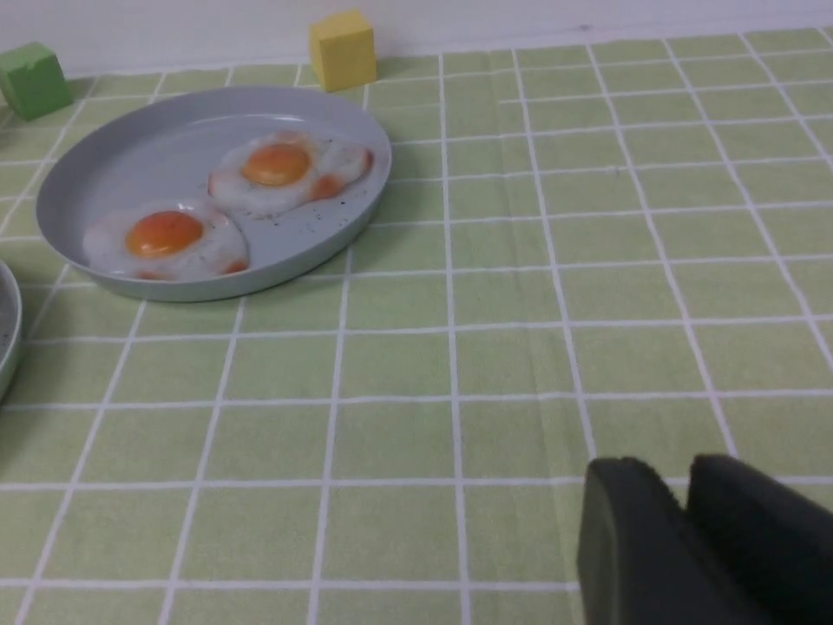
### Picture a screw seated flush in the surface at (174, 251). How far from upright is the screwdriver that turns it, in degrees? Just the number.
8

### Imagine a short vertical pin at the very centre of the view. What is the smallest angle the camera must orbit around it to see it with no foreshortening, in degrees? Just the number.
42

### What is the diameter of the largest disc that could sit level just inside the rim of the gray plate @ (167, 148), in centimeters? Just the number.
17.7

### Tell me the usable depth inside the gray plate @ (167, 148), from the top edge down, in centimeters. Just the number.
1.7

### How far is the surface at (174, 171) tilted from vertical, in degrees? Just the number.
89

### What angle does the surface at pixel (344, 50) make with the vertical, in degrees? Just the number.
3

